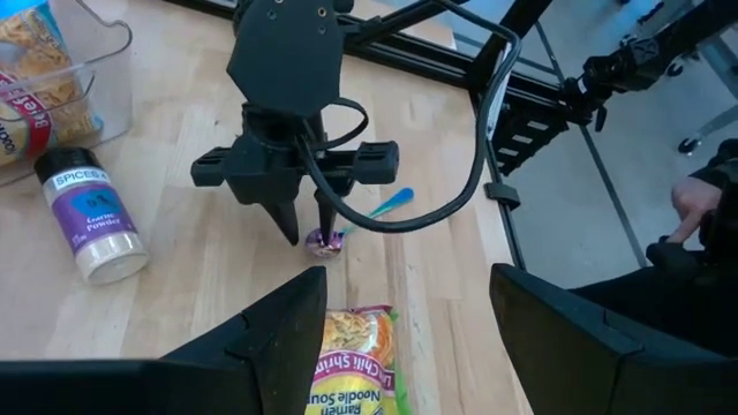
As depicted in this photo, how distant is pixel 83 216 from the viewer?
0.283 meters

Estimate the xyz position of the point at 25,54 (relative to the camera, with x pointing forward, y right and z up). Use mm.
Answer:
(267, -250, 113)

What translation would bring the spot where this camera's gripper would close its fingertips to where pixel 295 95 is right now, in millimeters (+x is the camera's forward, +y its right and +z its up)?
(99, -53, 84)

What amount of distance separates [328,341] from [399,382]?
3.65 inches

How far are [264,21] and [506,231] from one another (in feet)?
1.361

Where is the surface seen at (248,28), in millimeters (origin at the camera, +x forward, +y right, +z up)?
(196, -65, 97)

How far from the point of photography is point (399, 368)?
358 millimetres

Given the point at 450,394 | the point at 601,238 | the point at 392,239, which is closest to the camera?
the point at 450,394

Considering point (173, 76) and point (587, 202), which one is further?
point (587, 202)

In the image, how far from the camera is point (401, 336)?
0.378 metres

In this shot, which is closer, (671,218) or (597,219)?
(597,219)

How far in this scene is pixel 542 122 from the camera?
0.717 metres

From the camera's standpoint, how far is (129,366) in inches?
1.40

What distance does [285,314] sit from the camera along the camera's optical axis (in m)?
0.074

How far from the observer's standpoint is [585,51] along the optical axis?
2971mm

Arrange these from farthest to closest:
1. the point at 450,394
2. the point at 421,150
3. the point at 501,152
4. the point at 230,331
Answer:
the point at 501,152, the point at 421,150, the point at 450,394, the point at 230,331

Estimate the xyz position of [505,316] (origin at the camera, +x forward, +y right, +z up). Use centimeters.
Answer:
(9.7, 3.5, -2.7)

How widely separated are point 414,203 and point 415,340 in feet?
0.559

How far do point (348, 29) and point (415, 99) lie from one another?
0.144m

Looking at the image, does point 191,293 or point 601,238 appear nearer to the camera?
point 191,293

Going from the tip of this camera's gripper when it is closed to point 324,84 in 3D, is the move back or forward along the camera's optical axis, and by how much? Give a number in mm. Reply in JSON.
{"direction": "forward", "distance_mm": 101}

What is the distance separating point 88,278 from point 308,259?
18.2cm

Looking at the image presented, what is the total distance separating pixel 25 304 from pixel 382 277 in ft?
0.983

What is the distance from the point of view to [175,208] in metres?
0.358

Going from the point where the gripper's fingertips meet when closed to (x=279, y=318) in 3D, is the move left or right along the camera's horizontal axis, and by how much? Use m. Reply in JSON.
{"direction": "left", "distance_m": 0.028}

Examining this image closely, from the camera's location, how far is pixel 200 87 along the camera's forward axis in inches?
17.38

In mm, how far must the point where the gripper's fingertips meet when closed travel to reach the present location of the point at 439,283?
331
